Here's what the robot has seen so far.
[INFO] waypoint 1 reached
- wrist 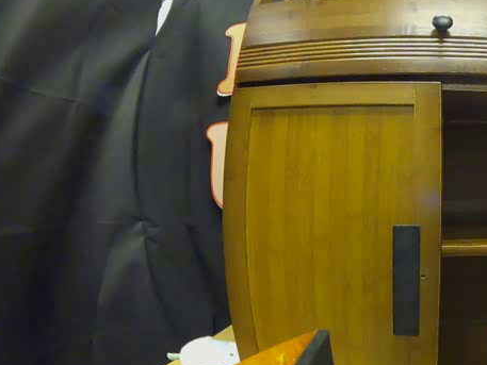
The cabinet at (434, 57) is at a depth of 0.344 meters.
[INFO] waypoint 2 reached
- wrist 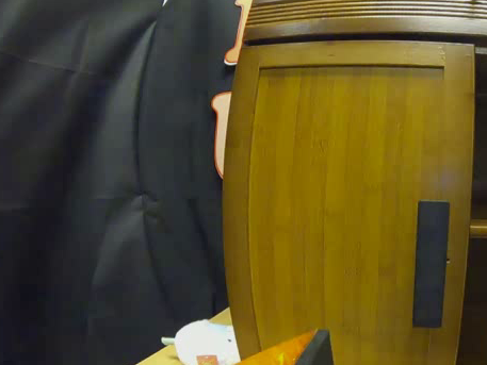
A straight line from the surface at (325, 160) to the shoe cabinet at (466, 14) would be 0.249 meters long.
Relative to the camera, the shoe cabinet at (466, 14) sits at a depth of 0.275 meters.
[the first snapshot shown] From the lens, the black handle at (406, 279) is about 0.323 meters away.
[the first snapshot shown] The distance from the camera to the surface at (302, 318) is 0.422 meters.
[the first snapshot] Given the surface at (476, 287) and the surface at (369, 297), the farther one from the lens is the surface at (476, 287).
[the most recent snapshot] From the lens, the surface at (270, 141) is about 0.389 meters away.
